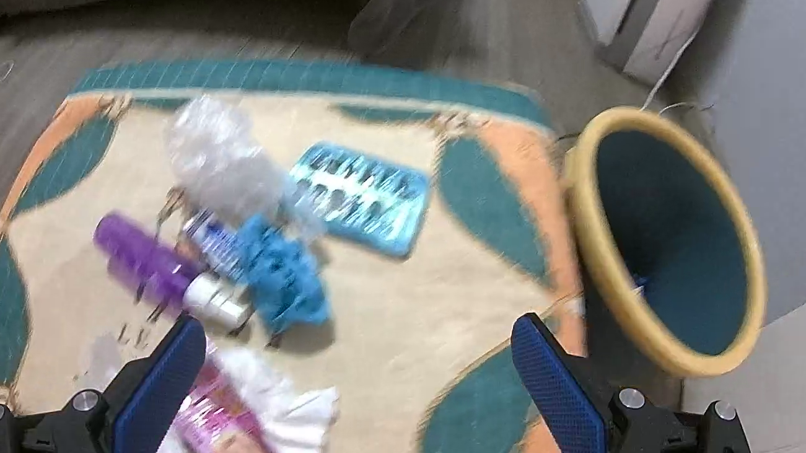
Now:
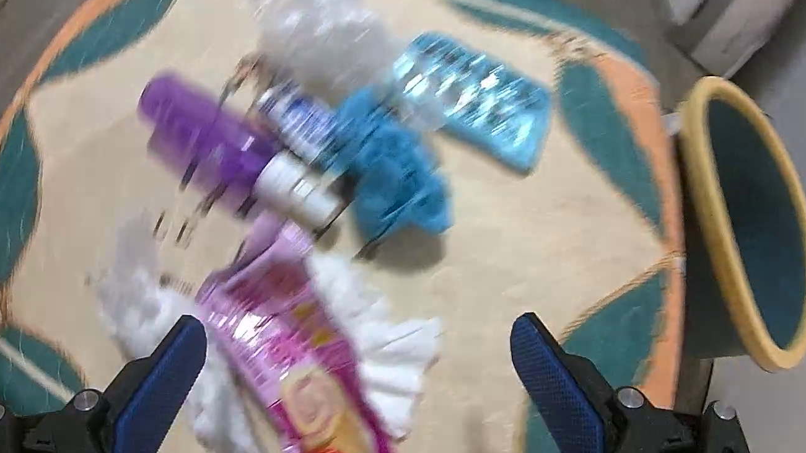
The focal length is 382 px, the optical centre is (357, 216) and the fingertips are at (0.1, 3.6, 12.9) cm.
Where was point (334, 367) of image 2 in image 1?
[250, 430]
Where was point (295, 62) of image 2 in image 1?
[203, 196]
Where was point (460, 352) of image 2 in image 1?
[354, 412]
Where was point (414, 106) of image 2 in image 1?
[302, 218]
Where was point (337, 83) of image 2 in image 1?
[238, 210]
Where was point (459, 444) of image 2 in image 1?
out of view
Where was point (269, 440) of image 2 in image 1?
out of view
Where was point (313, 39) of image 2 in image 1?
[213, 177]
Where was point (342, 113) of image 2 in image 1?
[240, 238]
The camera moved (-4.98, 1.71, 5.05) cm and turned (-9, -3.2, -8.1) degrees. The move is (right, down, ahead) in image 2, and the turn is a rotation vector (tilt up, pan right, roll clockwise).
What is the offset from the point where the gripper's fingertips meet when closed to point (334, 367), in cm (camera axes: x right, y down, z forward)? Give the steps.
In image 1: (250, 430)
Lens distortion: too large to triangulate
Depth by eye ≈ 13.5 cm
Right of the camera ≈ -0.9 cm
Down from the camera ≈ 5.6 cm
Offset = (right, down, depth) - fingertips = (-0.9, 5.6, 13.5) - (0.1, 3.6, 12.9) = (-1.0, 2.0, 0.6) cm
Would the fingertips close on that exact spot? no
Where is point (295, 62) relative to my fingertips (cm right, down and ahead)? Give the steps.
In image 1: (203, 196)
Lens distortion: too large to triangulate
Depth by eye ≈ 18.8 cm
Right of the camera ≈ -3.3 cm
Down from the camera ≈ -8.1 cm
Offset = (right, down, depth) - fingertips = (-3.3, -8.1, 18.8) - (0.1, 3.6, 12.9) = (-3.4, -11.7, 5.9) cm
Would the fingertips close on that exact spot? no
